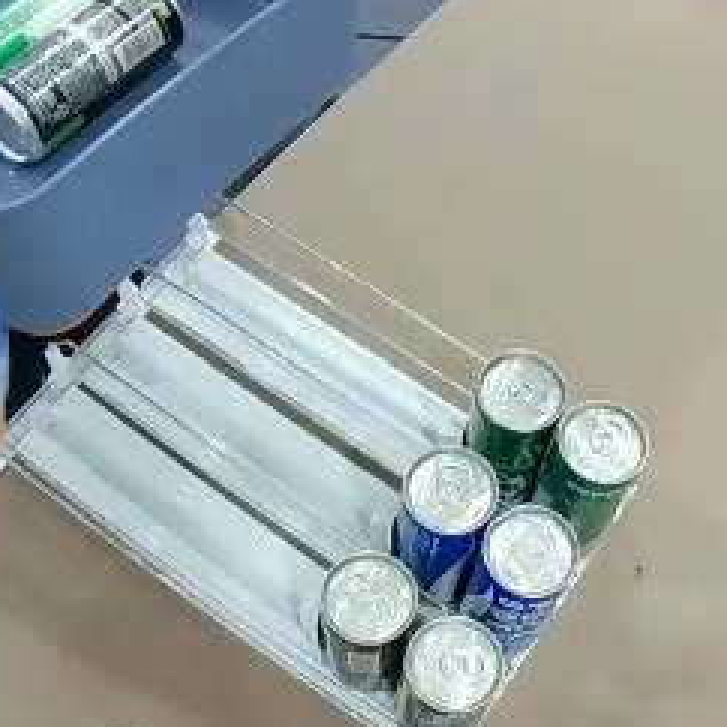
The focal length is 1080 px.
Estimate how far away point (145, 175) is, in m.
0.50
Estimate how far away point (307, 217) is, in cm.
82.3
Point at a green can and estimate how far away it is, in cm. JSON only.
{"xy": [4, 31], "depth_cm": 53.6}
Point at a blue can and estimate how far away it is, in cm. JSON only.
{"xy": [452, 494], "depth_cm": 57.5}
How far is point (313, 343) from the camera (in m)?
0.77
